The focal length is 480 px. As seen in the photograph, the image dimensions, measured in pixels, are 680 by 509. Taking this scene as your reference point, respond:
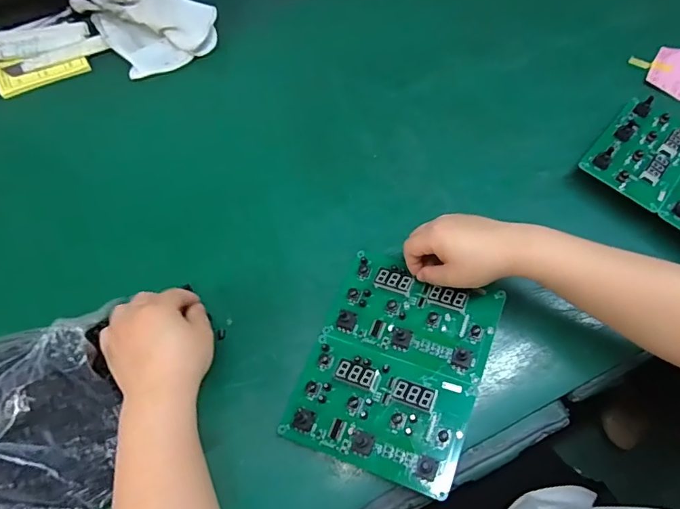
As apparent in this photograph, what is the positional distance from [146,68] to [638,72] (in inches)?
25.97

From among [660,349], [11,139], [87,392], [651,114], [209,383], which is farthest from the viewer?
[11,139]

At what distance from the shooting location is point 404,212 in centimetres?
54.6

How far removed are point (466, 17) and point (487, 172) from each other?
0.267 metres

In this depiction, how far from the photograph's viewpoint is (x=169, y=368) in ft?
1.317

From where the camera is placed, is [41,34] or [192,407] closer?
[192,407]

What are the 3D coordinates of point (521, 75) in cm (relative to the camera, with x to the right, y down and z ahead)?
(25.5, -25.0, 62.9)

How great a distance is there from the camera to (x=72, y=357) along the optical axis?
43.1 centimetres

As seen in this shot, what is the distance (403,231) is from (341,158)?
12.3cm

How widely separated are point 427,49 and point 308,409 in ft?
1.608

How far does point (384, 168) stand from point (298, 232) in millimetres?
126

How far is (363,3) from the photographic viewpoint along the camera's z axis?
0.701m

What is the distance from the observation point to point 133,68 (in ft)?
2.165

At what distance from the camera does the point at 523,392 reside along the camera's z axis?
1.490 ft

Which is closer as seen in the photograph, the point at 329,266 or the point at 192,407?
the point at 192,407

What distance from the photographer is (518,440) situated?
441 millimetres

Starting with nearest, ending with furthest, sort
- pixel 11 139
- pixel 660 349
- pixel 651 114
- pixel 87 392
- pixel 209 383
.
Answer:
pixel 660 349, pixel 87 392, pixel 209 383, pixel 651 114, pixel 11 139

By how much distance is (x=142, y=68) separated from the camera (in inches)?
26.05

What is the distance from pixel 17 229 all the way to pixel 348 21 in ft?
1.599

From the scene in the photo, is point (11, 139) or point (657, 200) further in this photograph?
point (11, 139)

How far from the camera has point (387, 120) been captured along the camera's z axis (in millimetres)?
595

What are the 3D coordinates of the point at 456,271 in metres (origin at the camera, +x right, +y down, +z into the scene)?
(0.110, 0.016, 0.428)

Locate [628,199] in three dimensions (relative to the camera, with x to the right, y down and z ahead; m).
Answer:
(0.328, -0.063, 0.496)
